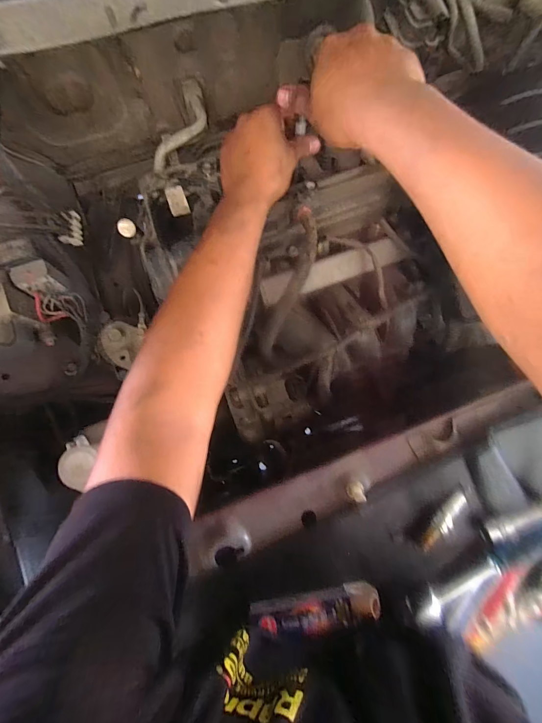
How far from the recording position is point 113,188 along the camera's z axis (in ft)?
1.92

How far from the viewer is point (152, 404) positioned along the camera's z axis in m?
0.27

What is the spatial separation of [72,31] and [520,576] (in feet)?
2.12

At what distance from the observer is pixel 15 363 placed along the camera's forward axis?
18.19 inches

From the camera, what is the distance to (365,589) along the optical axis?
1.058 ft

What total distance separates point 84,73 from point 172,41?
130 mm

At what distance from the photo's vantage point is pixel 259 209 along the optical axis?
0.34m

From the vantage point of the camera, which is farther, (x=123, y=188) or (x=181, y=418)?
(x=123, y=188)

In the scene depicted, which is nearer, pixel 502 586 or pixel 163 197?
pixel 502 586

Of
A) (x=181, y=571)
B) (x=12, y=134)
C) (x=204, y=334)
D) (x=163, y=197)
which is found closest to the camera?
(x=181, y=571)

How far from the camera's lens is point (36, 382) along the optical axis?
18.97 inches

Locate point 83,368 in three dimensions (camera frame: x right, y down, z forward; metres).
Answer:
(-0.268, 0.009, 0.481)

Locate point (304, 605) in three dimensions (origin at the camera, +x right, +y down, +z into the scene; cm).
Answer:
(3.1, 22.5, 31.1)

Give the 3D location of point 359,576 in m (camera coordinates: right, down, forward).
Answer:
(0.088, 0.213, 0.335)

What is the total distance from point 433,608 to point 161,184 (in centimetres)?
55.2

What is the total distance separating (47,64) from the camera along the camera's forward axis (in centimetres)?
44.6

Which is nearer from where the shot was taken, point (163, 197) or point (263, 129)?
point (263, 129)

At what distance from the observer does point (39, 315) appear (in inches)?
15.98

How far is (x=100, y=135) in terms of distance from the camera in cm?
54.6

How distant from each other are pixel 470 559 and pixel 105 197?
0.72 meters

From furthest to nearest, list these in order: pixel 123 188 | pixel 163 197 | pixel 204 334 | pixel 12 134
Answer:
pixel 123 188, pixel 12 134, pixel 163 197, pixel 204 334

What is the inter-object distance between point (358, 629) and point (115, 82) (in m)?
0.74

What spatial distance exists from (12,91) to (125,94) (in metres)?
0.14
